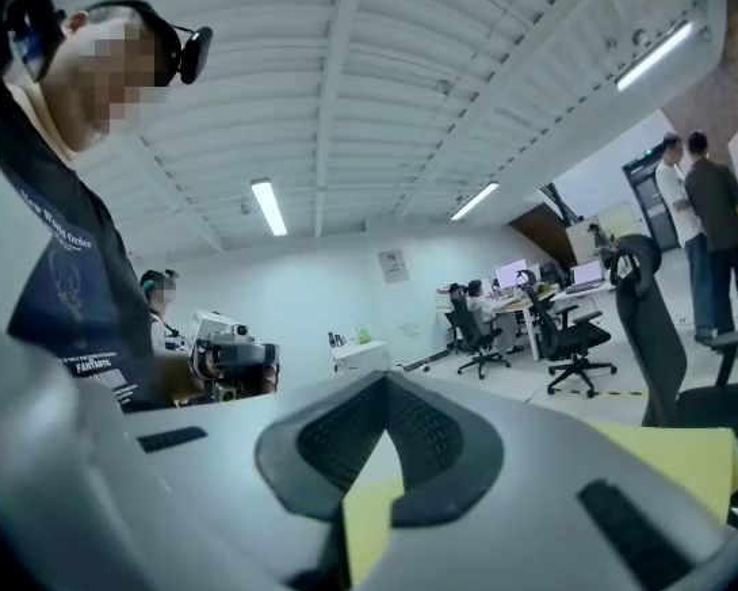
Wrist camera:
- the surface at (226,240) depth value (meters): 3.2
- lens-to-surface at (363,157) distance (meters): 2.2
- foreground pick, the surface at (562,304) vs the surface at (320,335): surface at (562,304)
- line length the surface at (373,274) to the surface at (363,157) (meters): 2.0
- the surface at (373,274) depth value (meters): 3.7
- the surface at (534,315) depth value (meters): 3.1
